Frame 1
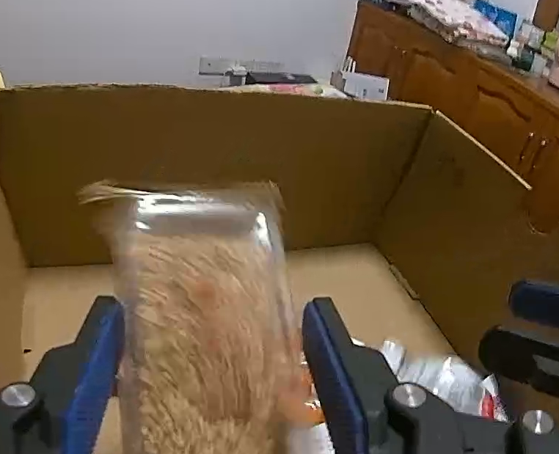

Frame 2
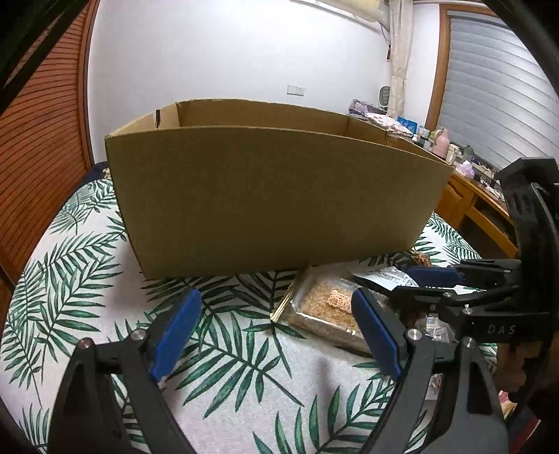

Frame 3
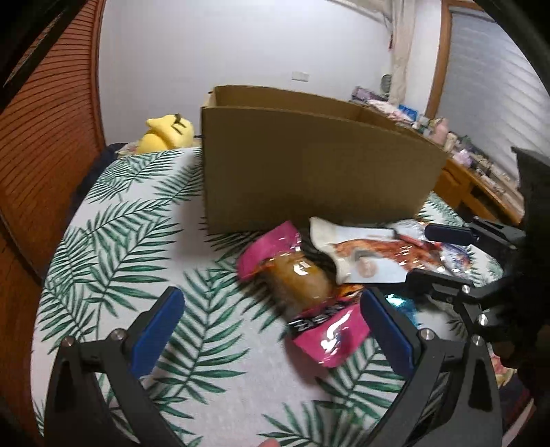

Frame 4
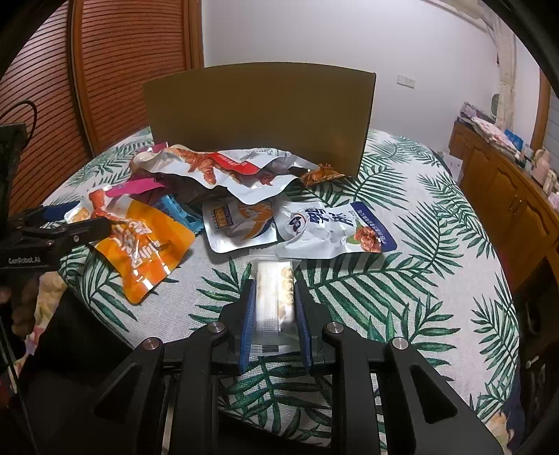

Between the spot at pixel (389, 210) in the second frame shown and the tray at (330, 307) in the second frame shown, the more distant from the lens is the spot at pixel (389, 210) in the second frame shown.
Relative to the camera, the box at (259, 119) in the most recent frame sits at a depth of 0.217 m.
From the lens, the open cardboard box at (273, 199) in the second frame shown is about 0.139 m away.
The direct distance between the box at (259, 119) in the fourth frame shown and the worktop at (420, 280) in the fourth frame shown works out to 0.222 m.
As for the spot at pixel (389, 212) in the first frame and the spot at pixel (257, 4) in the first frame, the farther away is the spot at pixel (257, 4) in the first frame.
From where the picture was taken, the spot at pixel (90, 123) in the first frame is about 0.224 m away.
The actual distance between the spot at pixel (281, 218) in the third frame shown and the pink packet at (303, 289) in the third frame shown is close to 0.090 m.
